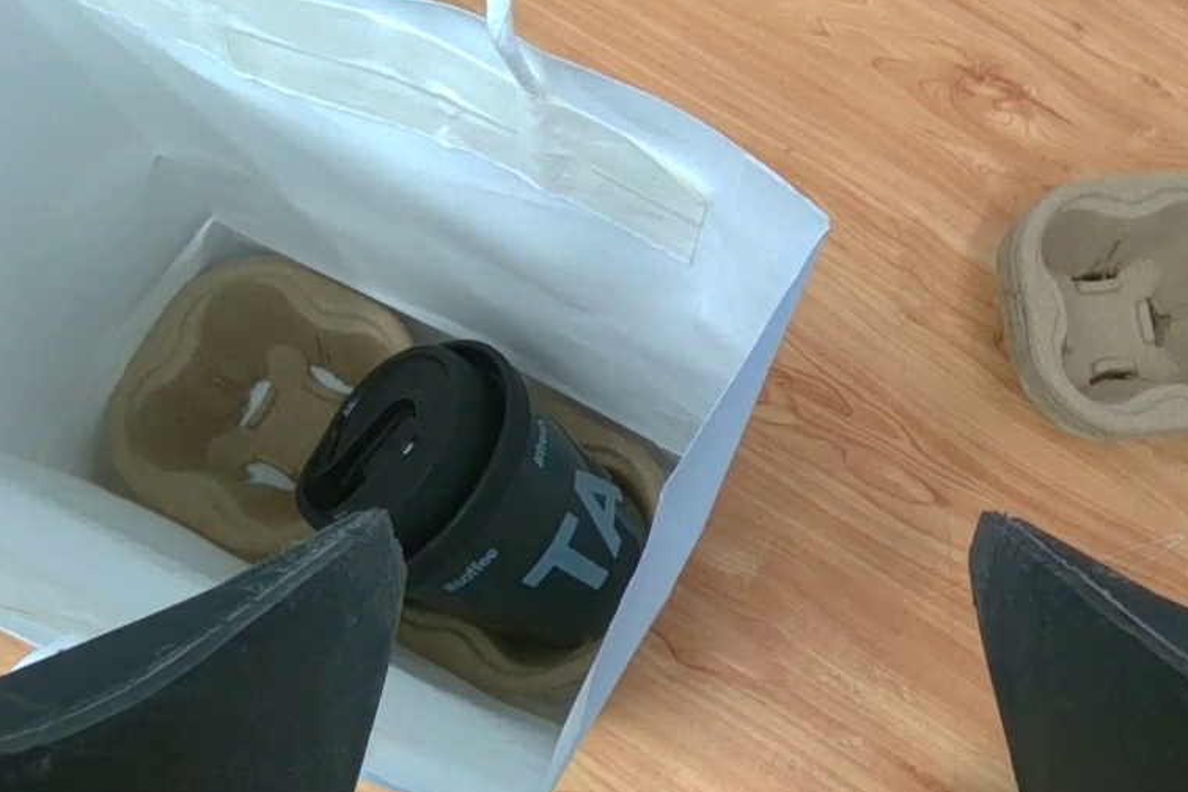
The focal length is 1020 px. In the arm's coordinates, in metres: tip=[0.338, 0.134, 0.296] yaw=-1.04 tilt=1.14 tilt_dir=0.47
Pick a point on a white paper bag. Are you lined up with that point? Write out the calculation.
White paper bag: at (5, 120)
Spot straight below the gripper: (674, 553)
Gap right in the image ~ -0.171 m
Gap up in the image ~ 0.125 m
Image right, in the arm's axes = (cos(yaw), sin(yaw)) = (cos(-1.04), sin(-1.04)) = (0.506, -0.862)
Image up, in the arm's axes = (-sin(yaw), cos(yaw)) = (0.862, 0.506)
Move = gap right * image right + gap up * image up = -0.171 * (0.506, -0.862) + 0.125 * (0.862, 0.506) = (0.021, 0.211) m
Target = tip + move = (0.338, 0.134) + (0.021, 0.211) = (0.359, 0.345) m
Distance to move = sqrt(0.021**2 + 0.211**2) = 0.212 m
Lined up (within 0.02 m)? 0.212 >= 0.02, so no
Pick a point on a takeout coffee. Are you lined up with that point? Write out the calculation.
Takeout coffee: at (465, 486)
Spot straight below the gripper: (674, 553)
Gap right in the image ~ -0.052 m
Gap up in the image ~ 0.038 m
Image right, in the arm's axes = (cos(yaw), sin(yaw)) = (cos(-1.04), sin(-1.04)) = (0.506, -0.862)
Image up, in the arm's axes = (-sin(yaw), cos(yaw)) = (0.862, 0.506)
Move = gap right * image right + gap up * image up = -0.052 * (0.506, -0.862) + 0.038 * (0.862, 0.506) = (0.006, 0.064) m
Target = tip + move = (0.338, 0.134) + (0.006, 0.064) = (0.344, 0.198) m
Distance to move = sqrt(0.006**2 + 0.064**2) = 0.064 m
Lined up (within 0.02 m)? 0.064 >= 0.02, so no
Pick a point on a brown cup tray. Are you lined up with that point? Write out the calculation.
Brown cup tray: at (222, 398)
Spot straight below the gripper: (674, 553)
Gap right in the image ~ -0.163 m
Gap up in the image ~ 0.092 m
Image right, in the arm's axes = (cos(yaw), sin(yaw)) = (cos(-1.04), sin(-1.04)) = (0.506, -0.862)
Image up, in the arm's axes = (-sin(yaw), cos(yaw)) = (0.862, 0.506)
Move = gap right * image right + gap up * image up = -0.163 * (0.506, -0.862) + 0.092 * (0.862, 0.506) = (-0.003, 0.187) m
Target = tip + move = (0.338, 0.134) + (-0.003, 0.187) = (0.335, 0.321) m
Distance to move = sqrt((-0.003)**2 + 0.187**2) = 0.187 m
Lined up (within 0.02 m)? 0.187 >= 0.02, so no
